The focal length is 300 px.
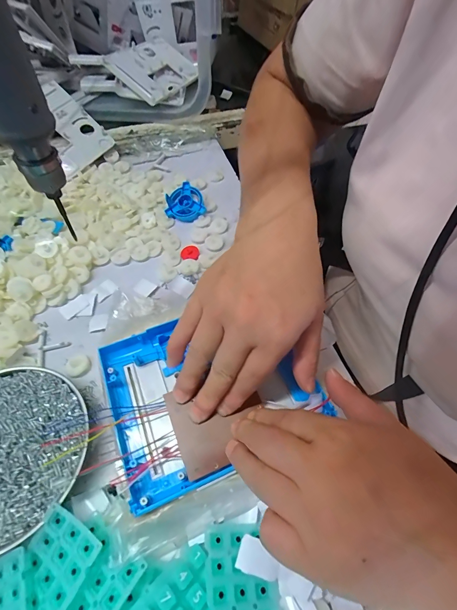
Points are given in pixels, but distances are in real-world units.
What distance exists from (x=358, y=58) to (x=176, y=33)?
0.49 meters

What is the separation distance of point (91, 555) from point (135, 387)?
0.380 feet

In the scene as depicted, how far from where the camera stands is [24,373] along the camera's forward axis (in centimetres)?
27.1

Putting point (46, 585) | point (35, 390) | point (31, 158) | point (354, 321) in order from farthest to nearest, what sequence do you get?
1. point (354, 321)
2. point (35, 390)
3. point (46, 585)
4. point (31, 158)

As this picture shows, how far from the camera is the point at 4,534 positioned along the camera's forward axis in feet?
0.70

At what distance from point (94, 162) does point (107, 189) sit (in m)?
0.07

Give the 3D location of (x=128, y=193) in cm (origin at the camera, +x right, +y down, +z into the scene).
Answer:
(-14.7, -16.5, 44.7)

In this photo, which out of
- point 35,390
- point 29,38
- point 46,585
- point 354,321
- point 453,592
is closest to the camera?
point 453,592

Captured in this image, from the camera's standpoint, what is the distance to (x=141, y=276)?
362 mm

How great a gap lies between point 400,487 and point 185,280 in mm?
279

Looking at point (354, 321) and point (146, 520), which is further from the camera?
point (354, 321)

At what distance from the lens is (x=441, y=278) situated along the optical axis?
197 mm

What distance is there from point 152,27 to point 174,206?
39.3 cm

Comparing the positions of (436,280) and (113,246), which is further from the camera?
(113,246)

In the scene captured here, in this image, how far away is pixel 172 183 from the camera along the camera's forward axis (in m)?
0.46

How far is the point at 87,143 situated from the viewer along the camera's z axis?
0.47 meters

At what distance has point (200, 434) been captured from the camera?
0.784 ft

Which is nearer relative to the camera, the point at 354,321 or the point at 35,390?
the point at 35,390

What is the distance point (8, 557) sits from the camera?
0.667ft

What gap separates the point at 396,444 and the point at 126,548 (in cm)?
18.7

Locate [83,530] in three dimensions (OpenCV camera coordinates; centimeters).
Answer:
(-9.9, 15.5, 20.8)

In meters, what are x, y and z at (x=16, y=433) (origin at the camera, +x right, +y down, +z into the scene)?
(-0.173, 0.104, 0.246)

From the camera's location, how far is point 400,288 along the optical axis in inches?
8.71
